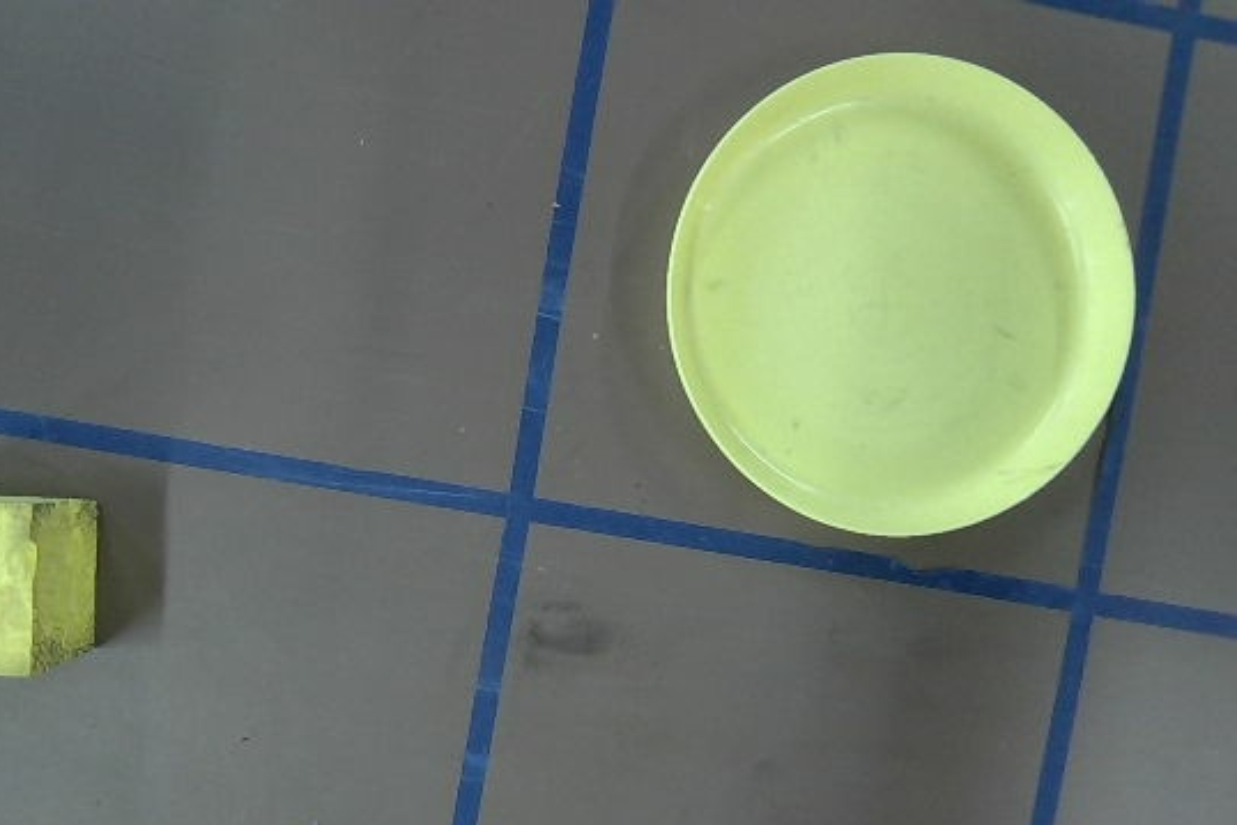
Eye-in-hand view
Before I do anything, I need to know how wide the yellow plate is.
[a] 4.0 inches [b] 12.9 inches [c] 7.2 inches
c
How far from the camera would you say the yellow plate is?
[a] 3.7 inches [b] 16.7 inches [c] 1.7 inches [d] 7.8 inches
b
